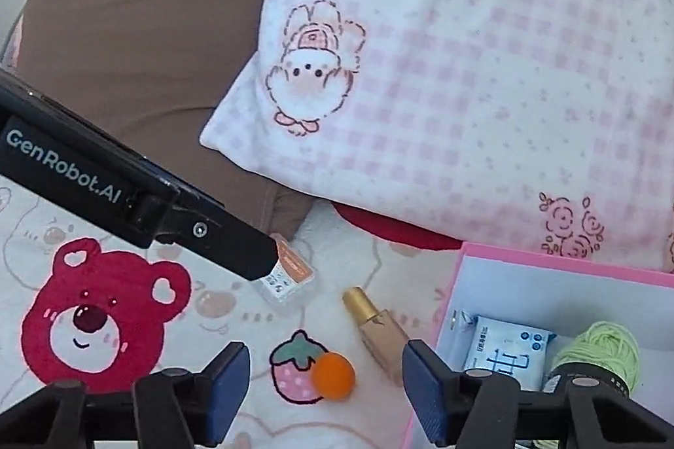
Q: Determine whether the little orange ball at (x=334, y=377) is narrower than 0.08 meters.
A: yep
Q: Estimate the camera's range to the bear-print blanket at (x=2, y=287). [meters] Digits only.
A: 0.602
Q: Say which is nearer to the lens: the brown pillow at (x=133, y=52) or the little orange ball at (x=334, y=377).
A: little orange ball
